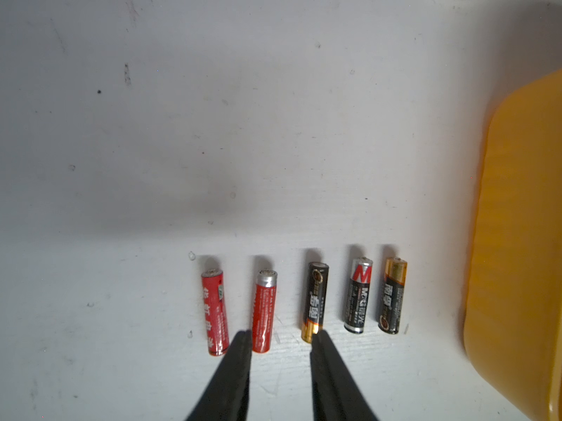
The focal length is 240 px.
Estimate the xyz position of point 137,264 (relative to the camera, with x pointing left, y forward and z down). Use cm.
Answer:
(8.8, 14.8, 3.1)

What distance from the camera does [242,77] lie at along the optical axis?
0.499 feet

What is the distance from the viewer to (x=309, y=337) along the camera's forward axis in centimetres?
15.8

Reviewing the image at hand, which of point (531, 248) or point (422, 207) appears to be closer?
point (531, 248)

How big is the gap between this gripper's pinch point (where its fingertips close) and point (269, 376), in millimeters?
93

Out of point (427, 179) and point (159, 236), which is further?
point (427, 179)

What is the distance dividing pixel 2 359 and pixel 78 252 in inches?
2.76

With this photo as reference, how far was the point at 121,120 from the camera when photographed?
0.465 feet

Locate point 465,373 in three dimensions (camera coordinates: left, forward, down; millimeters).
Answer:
(-153, 196, 126)

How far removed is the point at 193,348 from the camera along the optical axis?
156mm

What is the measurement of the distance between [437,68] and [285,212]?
0.15m

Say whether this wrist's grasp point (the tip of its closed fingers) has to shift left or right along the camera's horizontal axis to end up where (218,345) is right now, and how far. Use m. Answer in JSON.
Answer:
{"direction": "left", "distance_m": 0.040}

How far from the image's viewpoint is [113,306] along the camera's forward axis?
147 millimetres

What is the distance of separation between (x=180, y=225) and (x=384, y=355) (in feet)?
0.57

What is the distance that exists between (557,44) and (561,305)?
209mm

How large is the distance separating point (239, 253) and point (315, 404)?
0.09 meters

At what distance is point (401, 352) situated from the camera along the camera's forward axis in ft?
0.60

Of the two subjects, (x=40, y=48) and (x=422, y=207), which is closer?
(x=40, y=48)

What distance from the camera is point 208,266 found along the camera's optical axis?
0.15 metres

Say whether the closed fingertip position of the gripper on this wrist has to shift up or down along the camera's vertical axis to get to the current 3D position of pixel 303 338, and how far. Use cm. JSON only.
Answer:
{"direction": "down", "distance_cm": 3.1}

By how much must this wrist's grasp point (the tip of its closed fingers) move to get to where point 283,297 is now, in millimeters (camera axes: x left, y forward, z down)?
(-1, 69, 8)

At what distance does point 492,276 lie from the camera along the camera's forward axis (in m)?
0.17

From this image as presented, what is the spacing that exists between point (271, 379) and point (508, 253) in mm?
179

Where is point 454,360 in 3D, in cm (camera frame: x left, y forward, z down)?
(-14.2, 19.3, 11.5)

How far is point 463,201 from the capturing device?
18.6cm
